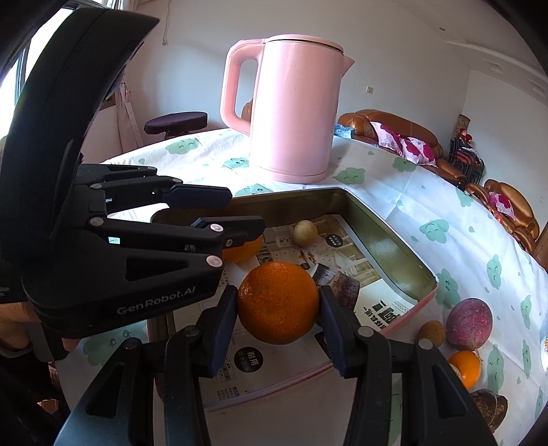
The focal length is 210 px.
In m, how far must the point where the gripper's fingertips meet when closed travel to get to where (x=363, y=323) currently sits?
0.078

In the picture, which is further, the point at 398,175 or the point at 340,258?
the point at 398,175

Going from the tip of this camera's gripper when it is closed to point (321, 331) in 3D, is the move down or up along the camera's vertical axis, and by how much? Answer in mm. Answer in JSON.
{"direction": "down", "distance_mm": 33}

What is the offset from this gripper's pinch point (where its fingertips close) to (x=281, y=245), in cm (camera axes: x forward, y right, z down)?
(7.9, 0.4, -2.7)

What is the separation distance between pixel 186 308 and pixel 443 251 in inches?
12.72

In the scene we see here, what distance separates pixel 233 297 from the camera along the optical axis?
0.350 feet

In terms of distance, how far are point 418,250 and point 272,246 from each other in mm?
190

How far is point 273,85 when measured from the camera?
23.7 centimetres

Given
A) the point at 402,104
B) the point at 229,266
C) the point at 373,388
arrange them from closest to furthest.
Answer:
the point at 373,388
the point at 229,266
the point at 402,104

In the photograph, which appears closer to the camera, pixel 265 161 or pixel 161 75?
pixel 265 161

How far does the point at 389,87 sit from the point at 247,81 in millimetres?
1951

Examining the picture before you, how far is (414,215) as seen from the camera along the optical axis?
0.289 meters

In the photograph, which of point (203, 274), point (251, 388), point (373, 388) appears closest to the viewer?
point (373, 388)

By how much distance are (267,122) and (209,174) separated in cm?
12.1

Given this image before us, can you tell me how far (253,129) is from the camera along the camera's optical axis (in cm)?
30.4

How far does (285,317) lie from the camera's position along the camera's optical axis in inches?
3.85

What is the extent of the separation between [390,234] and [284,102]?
0.712 ft

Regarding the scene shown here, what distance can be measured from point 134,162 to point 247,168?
21.0 cm

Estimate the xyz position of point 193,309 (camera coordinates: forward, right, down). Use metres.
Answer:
(0.145, -0.063, 0.055)

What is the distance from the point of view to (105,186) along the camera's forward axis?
9.1 cm

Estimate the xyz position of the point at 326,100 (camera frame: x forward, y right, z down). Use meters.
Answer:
(0.245, 0.070, -0.191)

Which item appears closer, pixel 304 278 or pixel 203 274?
pixel 203 274

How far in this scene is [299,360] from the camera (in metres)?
0.125

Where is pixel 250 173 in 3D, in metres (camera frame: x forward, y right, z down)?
(0.326, -0.042, -0.101)

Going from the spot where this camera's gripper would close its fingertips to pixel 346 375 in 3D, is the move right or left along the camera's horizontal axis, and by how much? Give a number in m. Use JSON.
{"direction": "right", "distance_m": 0.025}

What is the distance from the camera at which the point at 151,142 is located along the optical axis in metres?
1.798

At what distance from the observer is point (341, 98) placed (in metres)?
2.122
